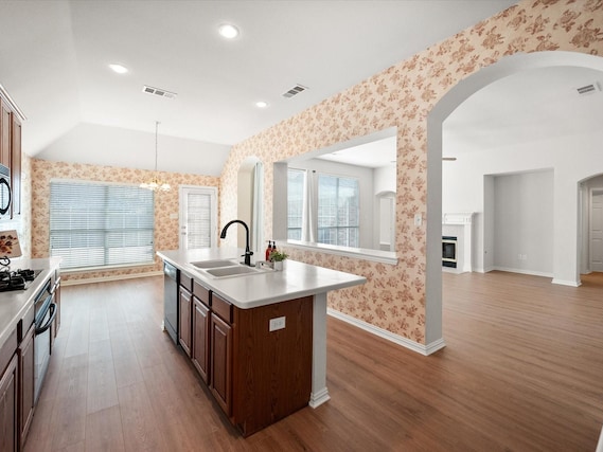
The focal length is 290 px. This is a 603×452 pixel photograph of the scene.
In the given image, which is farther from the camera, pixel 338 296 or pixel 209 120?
pixel 209 120

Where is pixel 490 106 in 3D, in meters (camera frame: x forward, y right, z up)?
(4.24, 2.65, 1.69)

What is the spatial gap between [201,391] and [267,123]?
3936 millimetres

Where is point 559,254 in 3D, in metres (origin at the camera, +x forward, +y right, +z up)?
(5.73, 4.83, -0.54)

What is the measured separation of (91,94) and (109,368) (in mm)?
3269

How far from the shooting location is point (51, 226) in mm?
5219

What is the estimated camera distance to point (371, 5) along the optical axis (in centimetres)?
217

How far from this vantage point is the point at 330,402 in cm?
205

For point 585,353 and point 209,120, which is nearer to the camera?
point 585,353

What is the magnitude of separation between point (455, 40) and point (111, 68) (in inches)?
131

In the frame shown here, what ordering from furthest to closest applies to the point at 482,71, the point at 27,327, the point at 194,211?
the point at 194,211, the point at 482,71, the point at 27,327

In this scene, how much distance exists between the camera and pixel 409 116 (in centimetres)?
292

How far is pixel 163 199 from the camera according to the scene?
6376 mm

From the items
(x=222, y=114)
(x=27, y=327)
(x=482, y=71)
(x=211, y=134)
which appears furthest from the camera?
(x=211, y=134)

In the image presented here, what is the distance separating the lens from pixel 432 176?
2.85m

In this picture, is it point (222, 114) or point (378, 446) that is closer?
point (378, 446)

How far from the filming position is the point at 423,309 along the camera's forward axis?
9.24 feet

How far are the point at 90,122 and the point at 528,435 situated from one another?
6.31m

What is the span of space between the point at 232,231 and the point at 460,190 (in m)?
5.50

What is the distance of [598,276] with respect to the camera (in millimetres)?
6399

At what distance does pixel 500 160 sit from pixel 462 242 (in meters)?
1.95

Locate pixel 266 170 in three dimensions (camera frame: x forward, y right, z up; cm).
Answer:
(502, -62, 96)

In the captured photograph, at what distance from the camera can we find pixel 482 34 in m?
2.41
